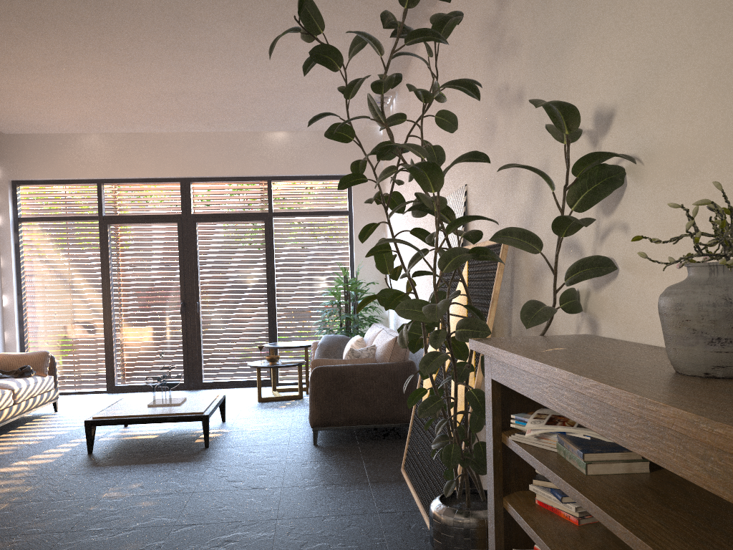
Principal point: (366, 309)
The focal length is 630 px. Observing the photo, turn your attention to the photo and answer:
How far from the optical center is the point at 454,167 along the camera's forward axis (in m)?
4.49

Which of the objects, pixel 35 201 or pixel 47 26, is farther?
pixel 35 201

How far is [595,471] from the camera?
1720 millimetres

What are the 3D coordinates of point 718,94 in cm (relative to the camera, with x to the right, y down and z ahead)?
(88, -54, 159)

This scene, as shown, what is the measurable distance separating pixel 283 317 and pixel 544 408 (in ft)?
23.0

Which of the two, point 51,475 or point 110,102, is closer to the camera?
point 51,475

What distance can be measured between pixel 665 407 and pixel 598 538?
99 centimetres

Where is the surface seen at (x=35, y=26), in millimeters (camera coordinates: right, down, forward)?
(-2527, -2160, 4839)

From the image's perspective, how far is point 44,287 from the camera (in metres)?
8.63

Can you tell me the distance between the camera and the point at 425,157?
2.42m

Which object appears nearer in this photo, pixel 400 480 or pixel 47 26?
pixel 400 480

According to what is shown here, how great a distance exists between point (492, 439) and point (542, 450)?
281mm

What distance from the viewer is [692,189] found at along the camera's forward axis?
1713mm

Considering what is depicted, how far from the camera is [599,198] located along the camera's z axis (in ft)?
6.78

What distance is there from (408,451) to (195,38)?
3692 millimetres

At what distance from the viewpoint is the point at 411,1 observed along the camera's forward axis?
2651 mm

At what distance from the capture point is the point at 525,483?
2302mm

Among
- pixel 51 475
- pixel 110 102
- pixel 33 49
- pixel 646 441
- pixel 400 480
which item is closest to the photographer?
pixel 646 441

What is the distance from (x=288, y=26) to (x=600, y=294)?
374cm

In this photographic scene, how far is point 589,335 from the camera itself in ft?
7.57

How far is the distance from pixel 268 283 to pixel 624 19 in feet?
23.4

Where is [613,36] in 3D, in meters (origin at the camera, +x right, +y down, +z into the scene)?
(0.83, -0.91, 2.12)

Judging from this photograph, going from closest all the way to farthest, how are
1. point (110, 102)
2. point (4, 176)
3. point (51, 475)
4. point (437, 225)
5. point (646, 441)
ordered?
point (646, 441)
point (437, 225)
point (51, 475)
point (110, 102)
point (4, 176)
